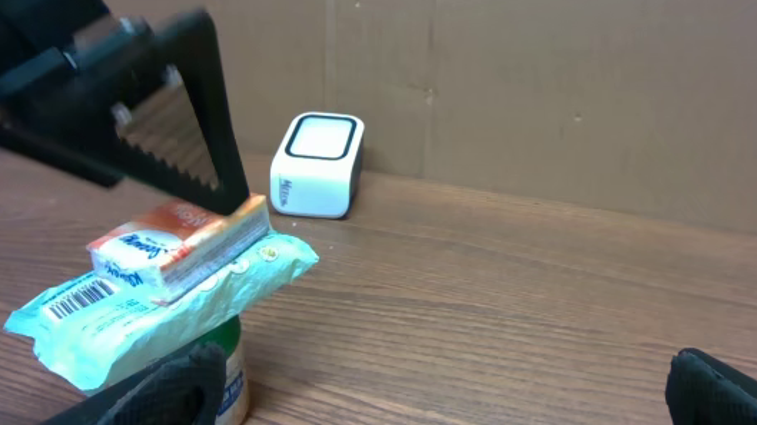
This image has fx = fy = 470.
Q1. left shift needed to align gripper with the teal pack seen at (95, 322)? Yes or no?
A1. yes

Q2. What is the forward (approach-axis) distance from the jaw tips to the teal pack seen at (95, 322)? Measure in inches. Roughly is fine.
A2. 4in ahead.

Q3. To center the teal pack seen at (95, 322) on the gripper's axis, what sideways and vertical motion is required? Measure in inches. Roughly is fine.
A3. The gripper should go 6in left and 3in down.

